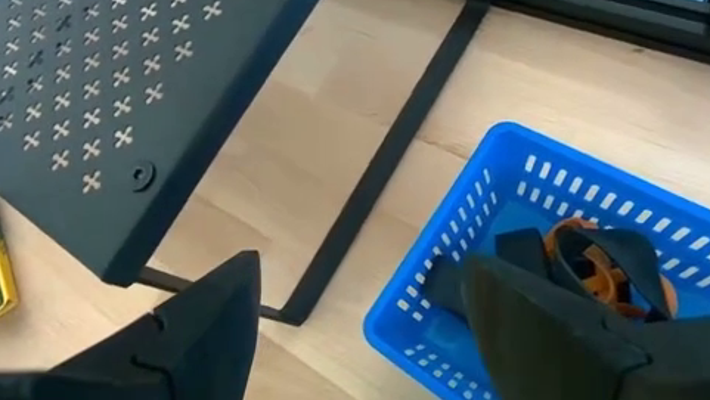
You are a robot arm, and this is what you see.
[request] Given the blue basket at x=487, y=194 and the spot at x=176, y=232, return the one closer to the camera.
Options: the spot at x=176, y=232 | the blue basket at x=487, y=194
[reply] the blue basket at x=487, y=194
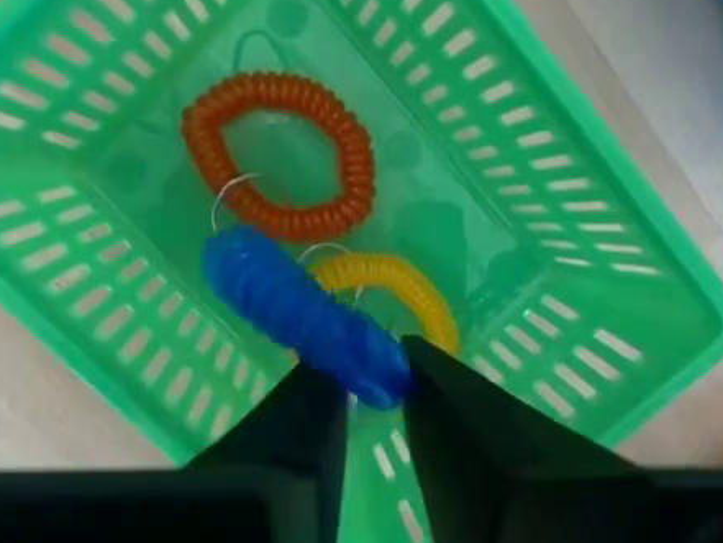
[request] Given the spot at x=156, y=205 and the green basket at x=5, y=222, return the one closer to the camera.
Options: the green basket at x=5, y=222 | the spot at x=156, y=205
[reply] the green basket at x=5, y=222
